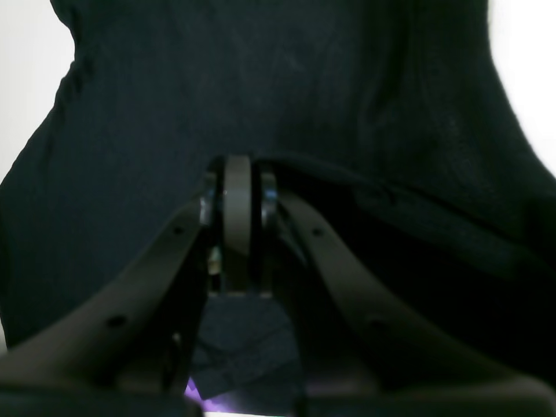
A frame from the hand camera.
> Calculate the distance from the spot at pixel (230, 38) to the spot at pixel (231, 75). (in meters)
0.022 meters
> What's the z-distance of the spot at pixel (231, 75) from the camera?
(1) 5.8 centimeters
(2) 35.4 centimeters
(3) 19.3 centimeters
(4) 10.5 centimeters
(3)
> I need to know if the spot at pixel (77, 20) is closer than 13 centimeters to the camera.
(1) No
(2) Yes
(1)
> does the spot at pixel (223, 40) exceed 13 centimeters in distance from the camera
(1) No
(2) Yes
(2)
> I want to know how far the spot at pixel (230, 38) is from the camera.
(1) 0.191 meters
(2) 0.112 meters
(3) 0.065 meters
(1)
